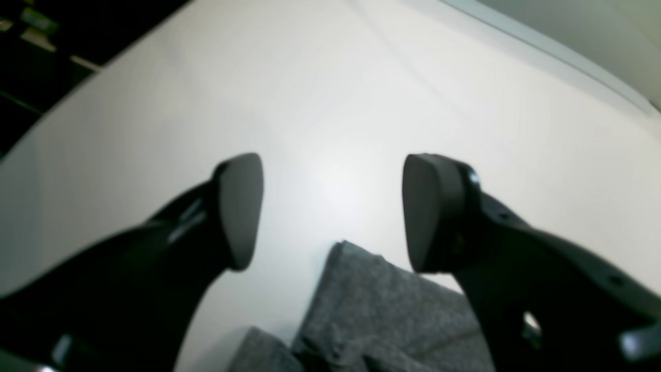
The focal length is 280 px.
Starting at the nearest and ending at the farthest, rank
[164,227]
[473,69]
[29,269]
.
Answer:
[164,227]
[29,269]
[473,69]

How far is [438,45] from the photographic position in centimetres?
44.3

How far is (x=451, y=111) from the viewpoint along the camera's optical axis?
379 mm

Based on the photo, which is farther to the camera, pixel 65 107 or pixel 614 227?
pixel 614 227

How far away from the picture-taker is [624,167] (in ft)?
1.366

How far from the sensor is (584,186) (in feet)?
1.236

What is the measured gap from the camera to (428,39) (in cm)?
44.7

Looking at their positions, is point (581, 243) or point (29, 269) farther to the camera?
point (581, 243)

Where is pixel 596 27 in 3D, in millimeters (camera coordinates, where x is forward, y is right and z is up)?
(522, 494, 307)

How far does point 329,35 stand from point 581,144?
408 millimetres

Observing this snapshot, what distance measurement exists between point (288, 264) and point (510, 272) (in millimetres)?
199

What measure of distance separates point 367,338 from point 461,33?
50.0 centimetres

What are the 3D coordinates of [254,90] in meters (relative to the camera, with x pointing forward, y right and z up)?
(0.317, -0.092, 0.111)

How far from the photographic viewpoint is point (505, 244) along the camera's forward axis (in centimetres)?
6.9

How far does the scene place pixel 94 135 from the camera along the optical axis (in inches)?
9.96

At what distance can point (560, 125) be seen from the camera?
428 millimetres

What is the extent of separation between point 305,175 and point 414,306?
15.7cm

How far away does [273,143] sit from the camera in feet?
0.958

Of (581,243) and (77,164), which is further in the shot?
(581,243)

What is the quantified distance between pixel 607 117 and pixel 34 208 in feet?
2.481

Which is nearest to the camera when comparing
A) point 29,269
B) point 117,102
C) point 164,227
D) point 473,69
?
point 164,227

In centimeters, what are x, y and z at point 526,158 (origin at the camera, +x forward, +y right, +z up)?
(37.5, 25.6, 4.0)

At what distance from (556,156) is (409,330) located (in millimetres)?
337
